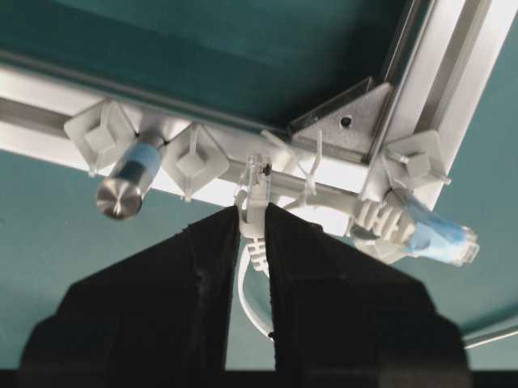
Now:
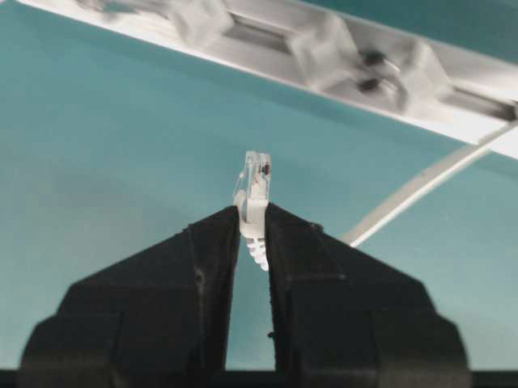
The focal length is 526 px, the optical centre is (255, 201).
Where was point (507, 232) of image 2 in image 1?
[125, 231]
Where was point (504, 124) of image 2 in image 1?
[58, 138]
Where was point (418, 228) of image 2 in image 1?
[41, 233]
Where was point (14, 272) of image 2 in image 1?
out of view
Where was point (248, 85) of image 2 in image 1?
out of view
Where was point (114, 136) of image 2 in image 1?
out of view
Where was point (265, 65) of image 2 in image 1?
out of view
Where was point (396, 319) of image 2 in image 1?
on the gripper
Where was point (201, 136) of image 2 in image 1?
out of view
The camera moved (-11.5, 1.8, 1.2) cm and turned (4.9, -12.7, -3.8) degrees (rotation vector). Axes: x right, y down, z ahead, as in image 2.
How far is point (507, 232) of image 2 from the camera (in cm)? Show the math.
In image 1: (125, 231)
Lens distortion: small
With the camera's turn undone = (125, 231) rotated by (-4.9, 12.7, 3.8) degrees = (240, 270)
Shift in x = 240 - 507 = -267 px
Pixels from centre = 240 - 255 = -15 px
Depth = (focal length * move right - pixels from centre * move ahead) / shift = (526 * (-11.5) - (-15) * 1.2) / (-267) = (-6049 - (-18)) / (-267) = -6031 / (-267) = 22.6 cm
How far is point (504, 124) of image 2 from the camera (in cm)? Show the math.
In image 1: (58, 138)
Lens distortion: small
With the camera's turn undone = (58, 138) rotated by (-4.9, 12.7, 3.8) degrees = (186, 177)
Shift in x = 186 - 504 = -318 px
Pixels from centre = 186 - 255 = -69 px
Depth = (focal length * move right - pixels from centre * move ahead) / shift = (526 * (-11.5) - (-69) * 1.2) / (-318) = (-6049 - (-82.8)) / (-318) = -5966.2 / (-318) = 18.8 cm
